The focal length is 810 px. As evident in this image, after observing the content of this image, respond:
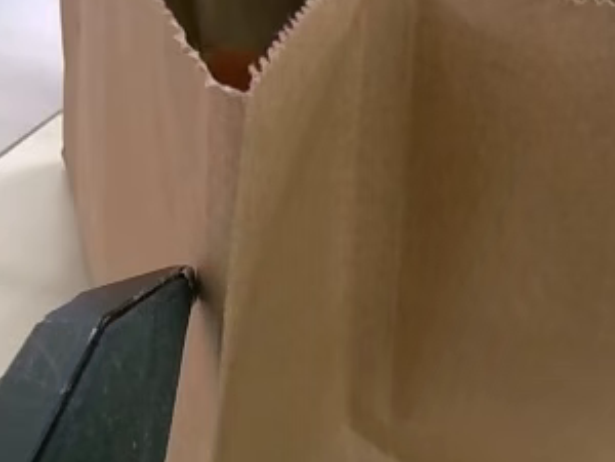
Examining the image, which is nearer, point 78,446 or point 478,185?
point 78,446

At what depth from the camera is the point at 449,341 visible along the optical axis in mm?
140

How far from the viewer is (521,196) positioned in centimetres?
11.8

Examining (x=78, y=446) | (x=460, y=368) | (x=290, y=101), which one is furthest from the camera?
(x=460, y=368)

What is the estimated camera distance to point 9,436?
0.066m

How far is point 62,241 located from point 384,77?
0.194m

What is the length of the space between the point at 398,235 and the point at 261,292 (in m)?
0.035

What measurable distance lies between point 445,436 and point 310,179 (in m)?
0.070

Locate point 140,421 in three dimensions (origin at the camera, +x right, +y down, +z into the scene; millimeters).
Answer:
(-17, 20, 85)

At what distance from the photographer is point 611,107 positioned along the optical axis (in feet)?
0.342

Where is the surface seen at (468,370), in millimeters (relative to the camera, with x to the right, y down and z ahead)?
(29, 25, 141)

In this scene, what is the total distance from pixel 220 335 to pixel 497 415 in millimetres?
64

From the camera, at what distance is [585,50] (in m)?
0.102

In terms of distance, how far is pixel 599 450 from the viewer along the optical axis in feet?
0.453

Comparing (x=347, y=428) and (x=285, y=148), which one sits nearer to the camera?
(x=285, y=148)

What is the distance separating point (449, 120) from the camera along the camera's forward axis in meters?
0.117

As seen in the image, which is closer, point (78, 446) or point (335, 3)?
point (78, 446)

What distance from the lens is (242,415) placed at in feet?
0.372

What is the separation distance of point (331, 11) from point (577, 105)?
35 mm

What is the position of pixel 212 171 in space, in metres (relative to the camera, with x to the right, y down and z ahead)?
(-0.011, -0.007, 0.095)

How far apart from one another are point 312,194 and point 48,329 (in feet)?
0.135

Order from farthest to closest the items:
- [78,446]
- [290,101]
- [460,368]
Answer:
[460,368], [290,101], [78,446]

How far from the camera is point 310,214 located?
110 millimetres
